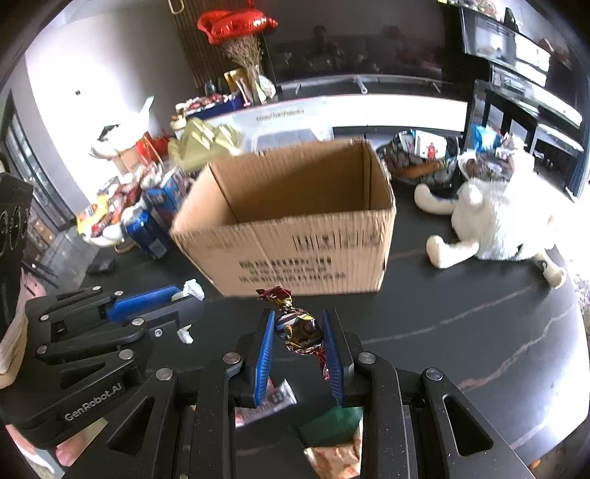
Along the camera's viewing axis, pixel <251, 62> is 107.7 centimeters out.
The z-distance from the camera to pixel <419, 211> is 37.4 centimeters.
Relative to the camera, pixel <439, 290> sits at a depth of 27.8 centimeters.
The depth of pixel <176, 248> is 43.5 centimeters.
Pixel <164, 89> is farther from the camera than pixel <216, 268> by 181.7 centimeters.
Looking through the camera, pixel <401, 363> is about 23.3 centimeters away.
